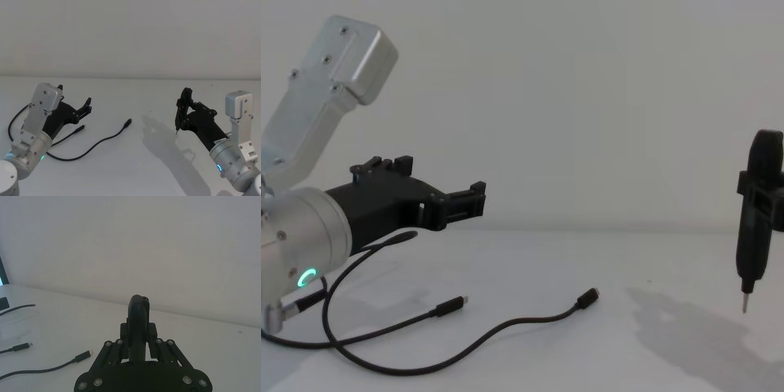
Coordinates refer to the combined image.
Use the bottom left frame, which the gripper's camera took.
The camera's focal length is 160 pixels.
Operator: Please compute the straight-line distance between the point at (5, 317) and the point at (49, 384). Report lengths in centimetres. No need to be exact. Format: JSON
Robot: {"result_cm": 31}
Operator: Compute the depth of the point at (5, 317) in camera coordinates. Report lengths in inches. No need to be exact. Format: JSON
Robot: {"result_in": 18}
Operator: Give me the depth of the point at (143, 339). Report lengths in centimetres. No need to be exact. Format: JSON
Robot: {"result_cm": 16}
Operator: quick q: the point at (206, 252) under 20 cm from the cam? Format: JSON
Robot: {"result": false}
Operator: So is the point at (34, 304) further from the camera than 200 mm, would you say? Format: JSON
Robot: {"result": true}
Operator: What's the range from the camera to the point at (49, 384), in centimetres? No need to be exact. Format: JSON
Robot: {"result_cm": 26}
